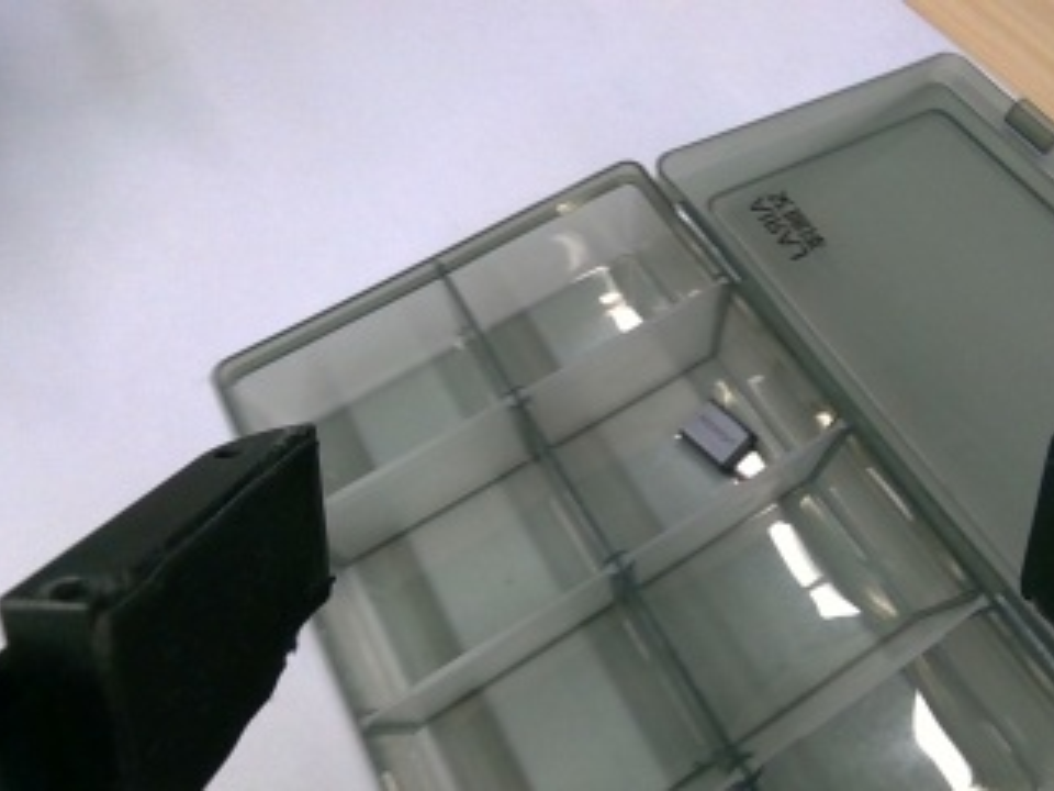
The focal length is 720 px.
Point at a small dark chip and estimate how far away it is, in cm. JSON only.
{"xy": [716, 436], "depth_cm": 20.5}
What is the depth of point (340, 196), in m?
0.26
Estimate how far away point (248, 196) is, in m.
0.26
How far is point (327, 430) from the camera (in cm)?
21.8
